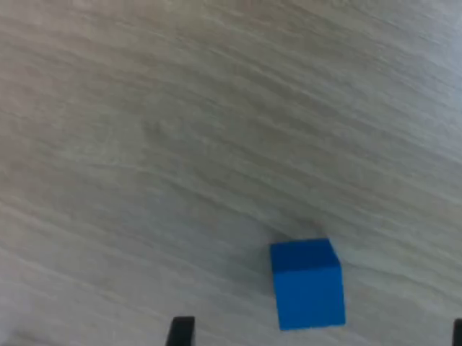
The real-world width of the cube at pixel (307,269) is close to 0.025 m.
